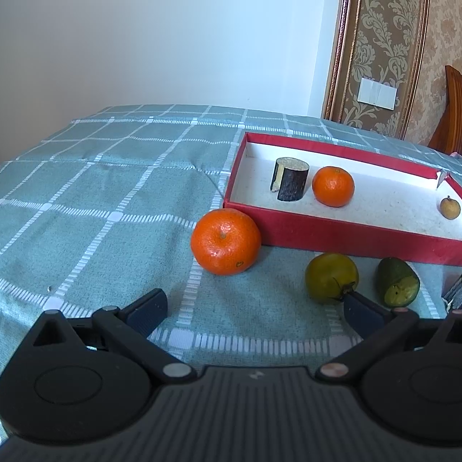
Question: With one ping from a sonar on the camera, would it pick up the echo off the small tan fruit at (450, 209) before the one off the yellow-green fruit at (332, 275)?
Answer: No

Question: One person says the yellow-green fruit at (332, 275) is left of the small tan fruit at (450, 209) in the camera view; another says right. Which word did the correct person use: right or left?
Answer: Left

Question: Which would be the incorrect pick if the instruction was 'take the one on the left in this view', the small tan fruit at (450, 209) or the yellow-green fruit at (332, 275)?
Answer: The small tan fruit

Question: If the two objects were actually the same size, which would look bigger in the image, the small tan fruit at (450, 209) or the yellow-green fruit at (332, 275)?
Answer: The yellow-green fruit

